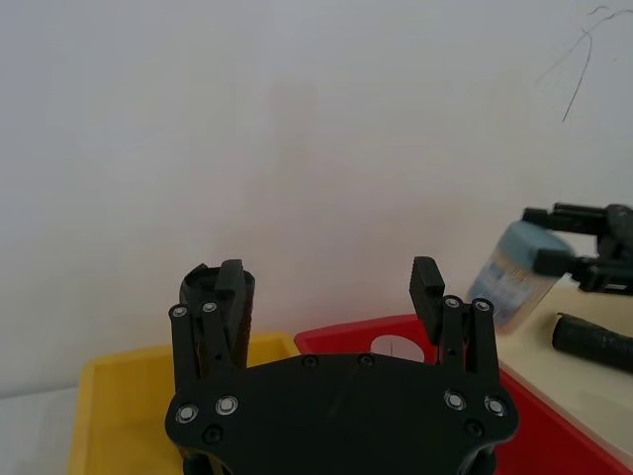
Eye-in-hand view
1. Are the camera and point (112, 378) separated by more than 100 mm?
Yes
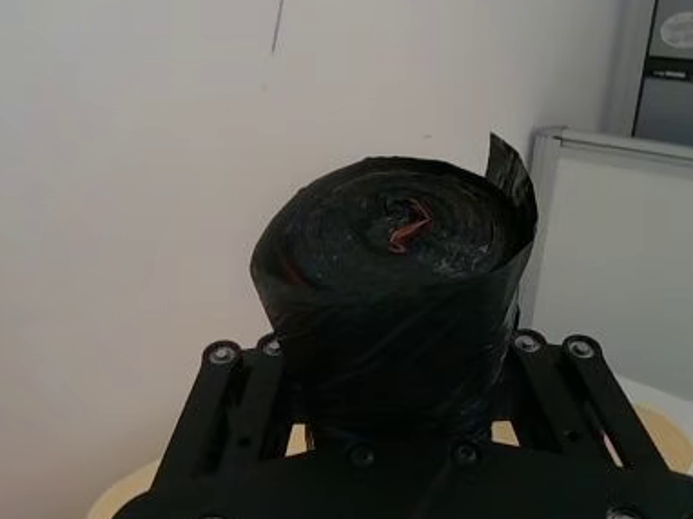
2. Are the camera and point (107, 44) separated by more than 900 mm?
No
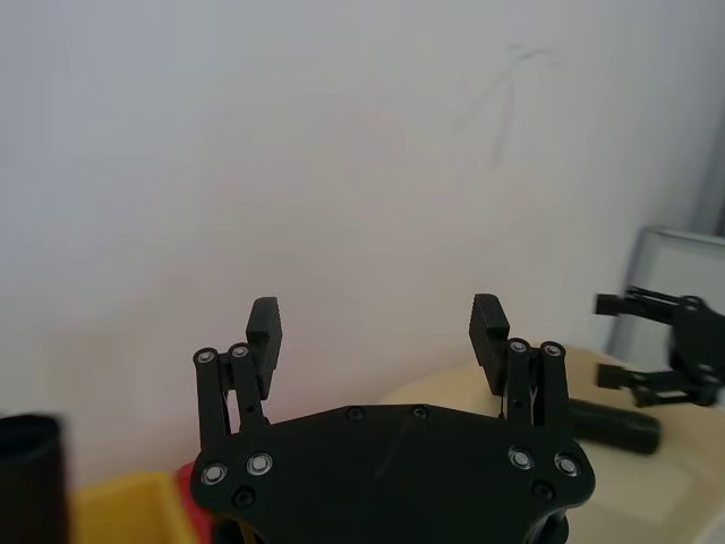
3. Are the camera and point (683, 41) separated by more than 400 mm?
Yes
